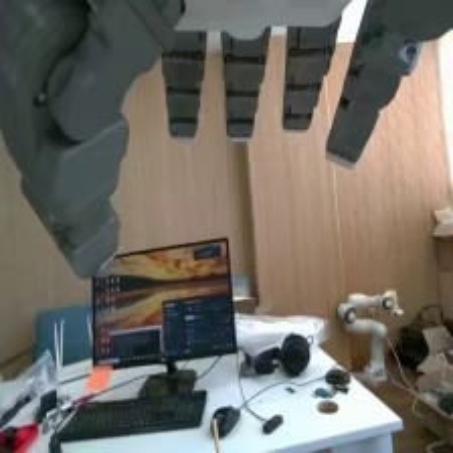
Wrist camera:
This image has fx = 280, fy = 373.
The monitor is how far from the camera? 101.6cm.
I need the length of the monitor. 51.3cm.
What depth would a depth sensor at the camera report for the keyboard? 82.7cm.
